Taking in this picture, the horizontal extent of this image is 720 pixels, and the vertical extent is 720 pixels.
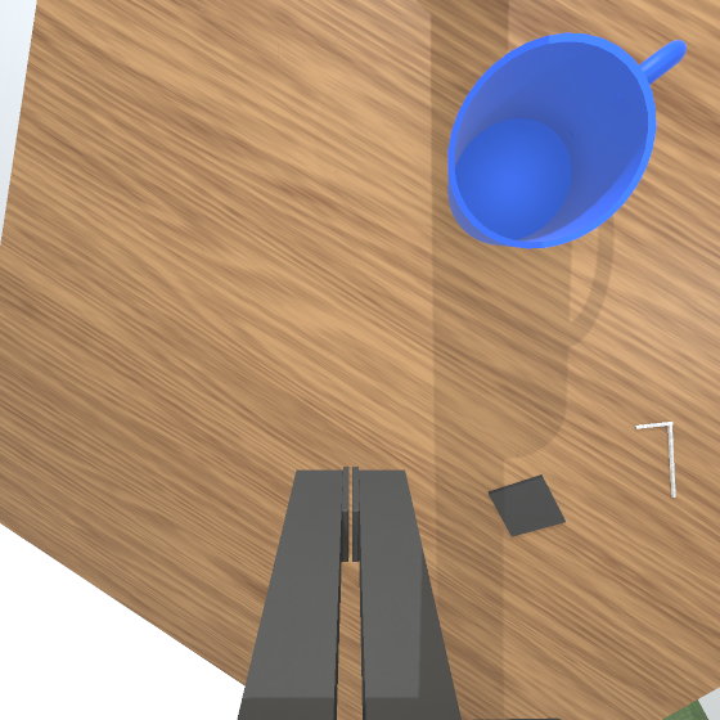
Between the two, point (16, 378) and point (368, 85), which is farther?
point (16, 378)

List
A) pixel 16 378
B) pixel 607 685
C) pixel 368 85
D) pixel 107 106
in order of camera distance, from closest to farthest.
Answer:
pixel 368 85
pixel 107 106
pixel 607 685
pixel 16 378

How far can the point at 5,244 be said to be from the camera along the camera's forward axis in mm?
389

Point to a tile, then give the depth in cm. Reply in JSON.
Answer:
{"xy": [526, 505], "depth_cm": 34.4}

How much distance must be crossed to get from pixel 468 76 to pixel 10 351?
21.35 inches

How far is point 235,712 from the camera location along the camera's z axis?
0.53 metres

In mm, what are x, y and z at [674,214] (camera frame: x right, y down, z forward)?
(217, -101, 259)

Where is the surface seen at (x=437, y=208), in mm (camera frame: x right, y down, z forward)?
(60, -117, 290)

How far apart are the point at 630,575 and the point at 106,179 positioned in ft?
1.99

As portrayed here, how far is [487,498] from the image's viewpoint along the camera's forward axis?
1.166 ft

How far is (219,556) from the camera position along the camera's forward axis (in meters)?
0.46

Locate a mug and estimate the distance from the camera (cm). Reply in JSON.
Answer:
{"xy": [553, 139], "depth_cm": 25.8}

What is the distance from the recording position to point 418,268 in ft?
1.01

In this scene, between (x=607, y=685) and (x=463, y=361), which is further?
(x=607, y=685)

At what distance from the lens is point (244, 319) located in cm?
35.5

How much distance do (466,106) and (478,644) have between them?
498 millimetres

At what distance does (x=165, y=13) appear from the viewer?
0.955 feet

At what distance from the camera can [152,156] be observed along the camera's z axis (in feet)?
1.07

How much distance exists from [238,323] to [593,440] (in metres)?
0.33

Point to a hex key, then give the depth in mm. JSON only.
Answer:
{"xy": [670, 449], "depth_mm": 304}
